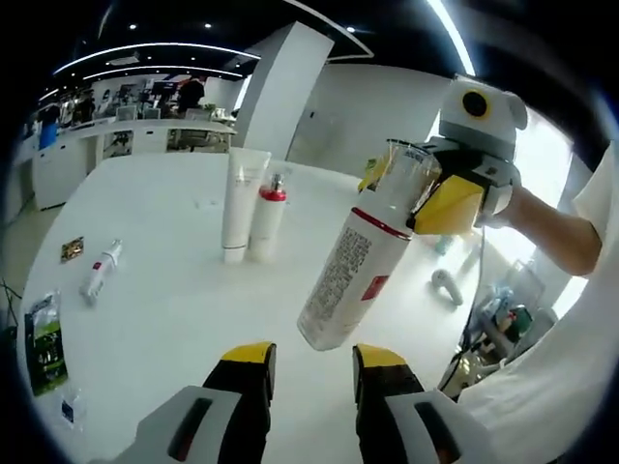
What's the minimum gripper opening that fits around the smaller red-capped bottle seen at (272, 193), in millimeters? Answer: It measures about 42 mm.
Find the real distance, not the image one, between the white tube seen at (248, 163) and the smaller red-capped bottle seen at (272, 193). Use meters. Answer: Around 0.062 m.
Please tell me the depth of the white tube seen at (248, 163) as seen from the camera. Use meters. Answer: Close to 0.241 m.
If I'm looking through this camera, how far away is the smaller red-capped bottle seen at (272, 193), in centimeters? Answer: 29.0 cm.
